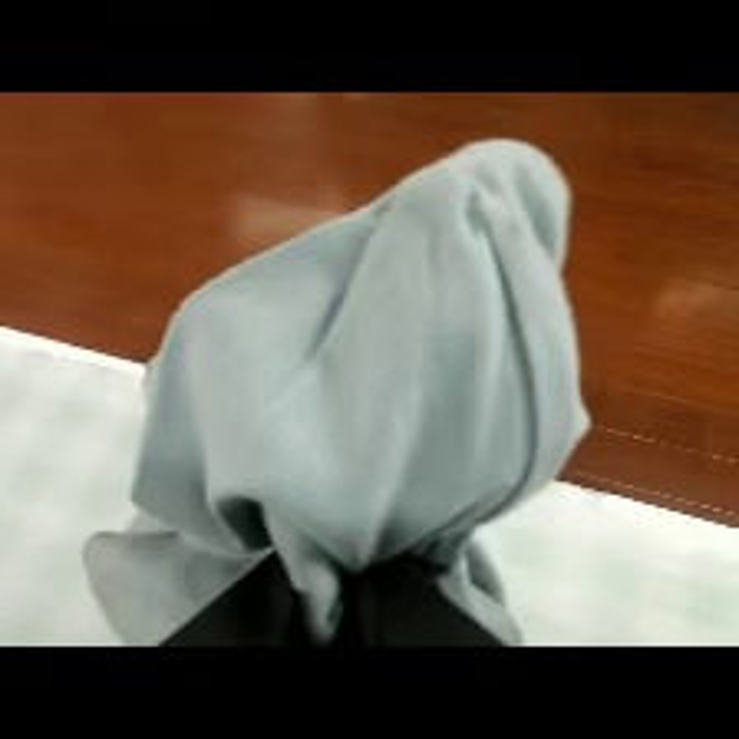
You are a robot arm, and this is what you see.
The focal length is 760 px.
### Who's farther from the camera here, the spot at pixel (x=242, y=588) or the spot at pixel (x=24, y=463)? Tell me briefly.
The spot at pixel (x=24, y=463), I'd say.

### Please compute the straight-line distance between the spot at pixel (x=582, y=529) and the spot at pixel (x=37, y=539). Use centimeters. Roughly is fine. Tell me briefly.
48 centimetres

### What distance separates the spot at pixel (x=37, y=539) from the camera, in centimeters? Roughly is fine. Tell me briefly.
About 68 centimetres from the camera.

